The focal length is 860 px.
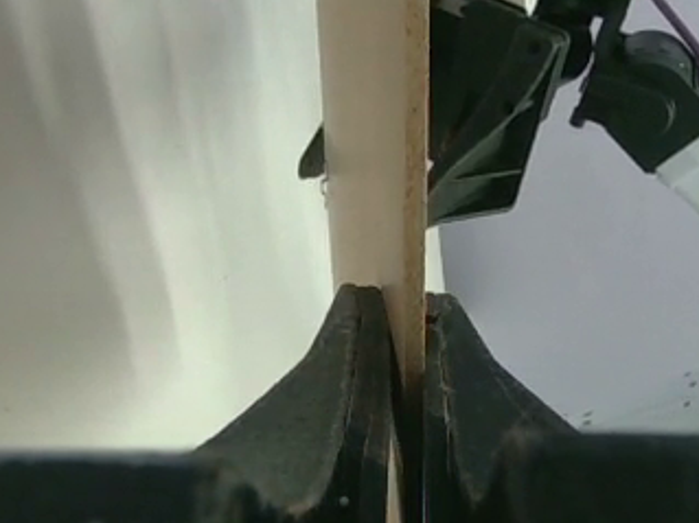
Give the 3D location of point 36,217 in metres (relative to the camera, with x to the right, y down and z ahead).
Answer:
(-0.144, -0.021, 0.410)

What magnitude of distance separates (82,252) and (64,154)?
0.163ft

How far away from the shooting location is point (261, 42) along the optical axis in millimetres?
606

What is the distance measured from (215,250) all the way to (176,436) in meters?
0.115

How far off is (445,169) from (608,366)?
675 millimetres

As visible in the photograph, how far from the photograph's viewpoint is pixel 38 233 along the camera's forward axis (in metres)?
0.411

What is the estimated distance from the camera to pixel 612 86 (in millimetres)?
486

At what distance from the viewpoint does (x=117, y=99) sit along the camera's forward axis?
463 millimetres

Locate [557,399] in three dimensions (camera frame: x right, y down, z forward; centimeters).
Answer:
(25.6, 16.8, 105.4)

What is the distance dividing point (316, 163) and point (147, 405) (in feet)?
0.534

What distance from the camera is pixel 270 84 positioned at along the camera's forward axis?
619 mm

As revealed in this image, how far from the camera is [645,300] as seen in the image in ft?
3.187

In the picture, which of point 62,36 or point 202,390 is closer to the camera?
point 62,36

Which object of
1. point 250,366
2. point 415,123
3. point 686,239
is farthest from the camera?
point 686,239

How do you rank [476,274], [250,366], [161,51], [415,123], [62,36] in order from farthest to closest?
[476,274], [250,366], [161,51], [62,36], [415,123]

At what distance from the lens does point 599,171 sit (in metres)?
0.945

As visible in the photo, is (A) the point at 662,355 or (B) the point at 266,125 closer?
(B) the point at 266,125

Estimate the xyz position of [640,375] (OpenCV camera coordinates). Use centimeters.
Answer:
(34.4, 13.4, 100.2)

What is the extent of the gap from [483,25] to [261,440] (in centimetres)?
38.6

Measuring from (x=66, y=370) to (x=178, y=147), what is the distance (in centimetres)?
15.0

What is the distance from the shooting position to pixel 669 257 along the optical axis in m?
0.944

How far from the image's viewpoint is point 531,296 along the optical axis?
40.35 inches

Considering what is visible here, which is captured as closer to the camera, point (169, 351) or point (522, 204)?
point (169, 351)
